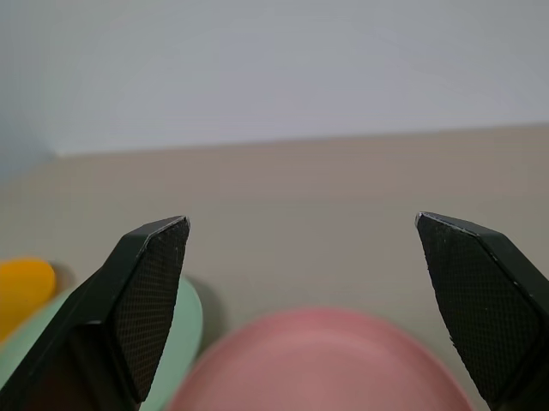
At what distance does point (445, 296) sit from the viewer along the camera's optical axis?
87 millimetres

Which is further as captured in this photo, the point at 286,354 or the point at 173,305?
the point at 286,354

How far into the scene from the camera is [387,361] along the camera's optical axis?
0.778ft

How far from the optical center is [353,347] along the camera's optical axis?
0.251m

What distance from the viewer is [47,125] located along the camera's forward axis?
0.875 m

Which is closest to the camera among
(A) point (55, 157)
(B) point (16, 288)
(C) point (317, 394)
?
(C) point (317, 394)

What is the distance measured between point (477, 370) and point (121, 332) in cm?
7.5

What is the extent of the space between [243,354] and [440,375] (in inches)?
5.48

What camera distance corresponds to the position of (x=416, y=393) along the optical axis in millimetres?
215

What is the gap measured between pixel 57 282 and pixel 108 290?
0.412 m

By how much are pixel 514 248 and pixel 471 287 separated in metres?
0.012

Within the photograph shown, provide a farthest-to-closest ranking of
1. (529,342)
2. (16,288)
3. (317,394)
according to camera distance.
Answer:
(16,288), (317,394), (529,342)

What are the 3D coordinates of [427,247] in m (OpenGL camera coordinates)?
(0.045, -0.012, -0.097)

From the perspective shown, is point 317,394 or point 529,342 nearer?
point 529,342

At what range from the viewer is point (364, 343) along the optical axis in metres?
0.250

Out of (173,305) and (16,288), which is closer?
(173,305)

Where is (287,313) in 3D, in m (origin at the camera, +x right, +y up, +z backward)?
(0.013, -0.089, -0.278)

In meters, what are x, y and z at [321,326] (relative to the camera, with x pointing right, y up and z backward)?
(0.039, -0.095, -0.266)

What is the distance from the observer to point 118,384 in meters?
0.064

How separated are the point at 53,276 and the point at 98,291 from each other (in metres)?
0.411

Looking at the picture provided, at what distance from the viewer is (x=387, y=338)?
24.5 centimetres

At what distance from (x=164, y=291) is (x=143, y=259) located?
14mm

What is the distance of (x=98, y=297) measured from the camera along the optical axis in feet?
0.199
